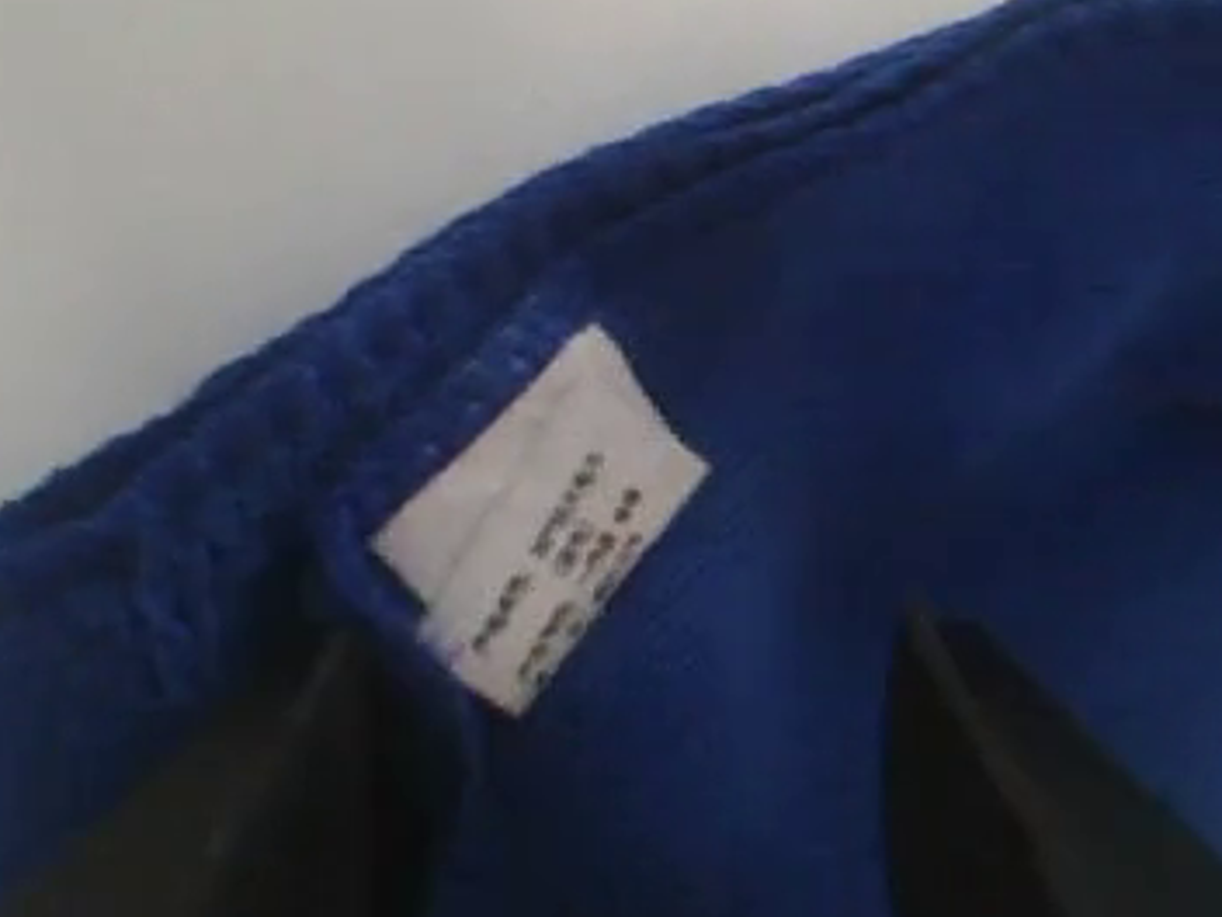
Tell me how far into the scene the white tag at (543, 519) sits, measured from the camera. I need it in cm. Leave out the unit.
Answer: 13.1
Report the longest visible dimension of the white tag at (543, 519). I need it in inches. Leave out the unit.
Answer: 1.1
